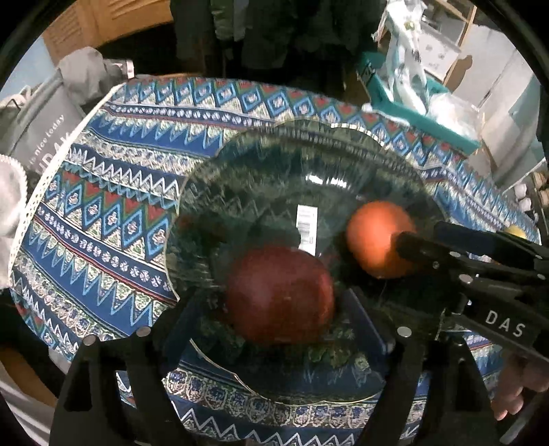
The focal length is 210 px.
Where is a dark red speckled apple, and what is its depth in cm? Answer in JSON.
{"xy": [279, 288], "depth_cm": 11.3}
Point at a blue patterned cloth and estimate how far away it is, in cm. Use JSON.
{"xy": [138, 143], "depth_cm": 21.8}
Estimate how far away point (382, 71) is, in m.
0.355
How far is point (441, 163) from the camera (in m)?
0.206
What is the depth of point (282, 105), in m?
0.238
